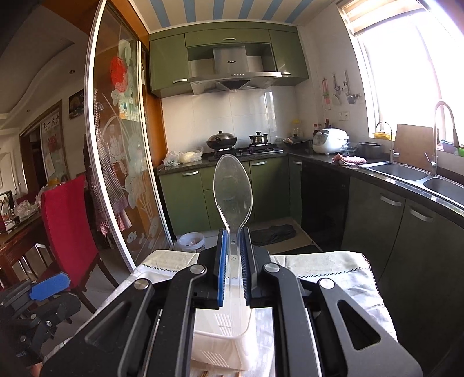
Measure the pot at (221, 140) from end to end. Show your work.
Actual size ≈ 30.3 cm
Edge pixels: (206, 141), (236, 138)
Size in pixels = √((236 − 206)² + (141 − 138)²) = 30 px
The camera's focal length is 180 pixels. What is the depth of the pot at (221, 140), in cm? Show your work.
Distance from the camera = focal length × actual size ÷ size in pixels = 180 × 30.3 ÷ 30 = 181.8 cm
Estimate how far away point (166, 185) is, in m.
1.623
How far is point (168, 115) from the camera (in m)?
1.929
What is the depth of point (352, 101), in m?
1.167
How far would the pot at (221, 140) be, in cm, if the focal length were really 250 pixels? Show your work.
Distance from the camera = focal length × actual size ÷ size in pixels = 250 × 30.3 ÷ 30 = 252.5 cm
